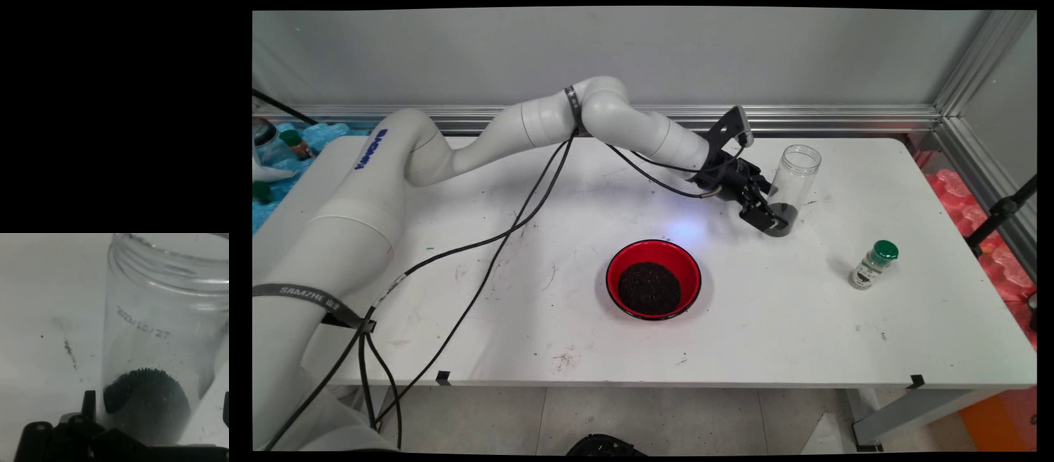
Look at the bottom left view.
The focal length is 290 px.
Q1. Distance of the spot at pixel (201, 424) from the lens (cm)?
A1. 25.0

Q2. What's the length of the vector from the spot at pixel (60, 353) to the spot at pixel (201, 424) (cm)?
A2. 14.9

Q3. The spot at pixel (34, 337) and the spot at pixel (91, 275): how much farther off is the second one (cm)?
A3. 8.3

